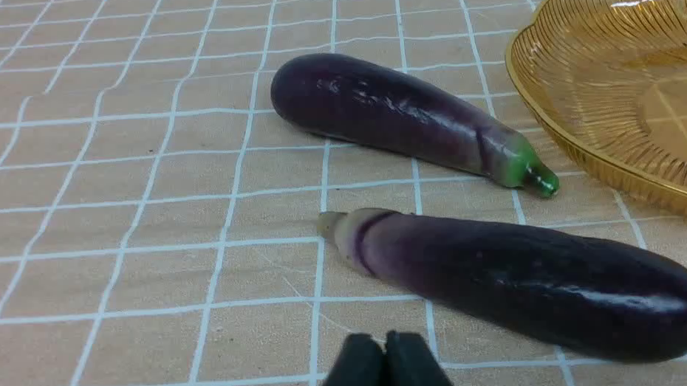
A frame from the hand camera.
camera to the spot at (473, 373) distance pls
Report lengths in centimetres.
25.1 centimetres
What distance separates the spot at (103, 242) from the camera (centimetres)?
33.5 centimetres
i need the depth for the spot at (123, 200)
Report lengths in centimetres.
36.0 centimetres
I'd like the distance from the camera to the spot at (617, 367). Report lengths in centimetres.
24.5 centimetres
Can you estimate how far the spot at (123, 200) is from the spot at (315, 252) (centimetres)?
11.6 centimetres
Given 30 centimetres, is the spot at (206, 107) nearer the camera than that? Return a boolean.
false
